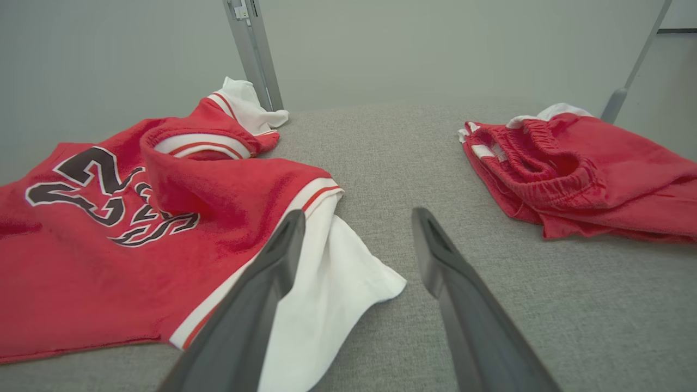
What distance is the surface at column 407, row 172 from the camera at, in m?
0.257 metres or so.
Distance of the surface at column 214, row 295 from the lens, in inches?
It's about 6.4 inches away.
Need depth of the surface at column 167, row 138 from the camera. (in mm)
Somewhere near 215 millimetres.
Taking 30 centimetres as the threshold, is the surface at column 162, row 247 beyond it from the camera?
No.
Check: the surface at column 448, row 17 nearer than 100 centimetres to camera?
Yes.
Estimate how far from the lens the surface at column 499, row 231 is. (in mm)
198 millimetres.
